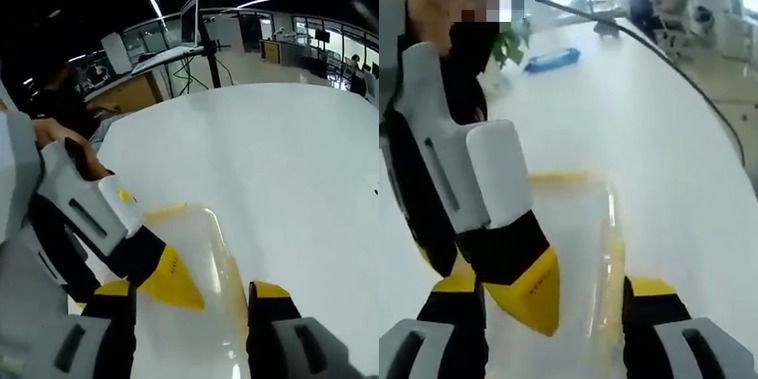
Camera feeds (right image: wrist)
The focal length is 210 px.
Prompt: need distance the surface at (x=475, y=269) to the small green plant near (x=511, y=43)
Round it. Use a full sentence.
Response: The distance separating the surface at (x=475, y=269) and the small green plant near (x=511, y=43) is roughly 27 inches.

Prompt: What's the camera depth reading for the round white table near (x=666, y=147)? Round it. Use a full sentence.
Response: The range from the camera to the round white table near (x=666, y=147) is 10 inches.

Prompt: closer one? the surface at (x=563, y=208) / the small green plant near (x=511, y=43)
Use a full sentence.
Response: From the camera's viewpoint, the closer of the surface at (x=563, y=208) and the small green plant near (x=511, y=43) is the surface at (x=563, y=208).

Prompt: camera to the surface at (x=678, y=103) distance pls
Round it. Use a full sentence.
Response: The camera sees the surface at (x=678, y=103) at a depth of 12 inches.

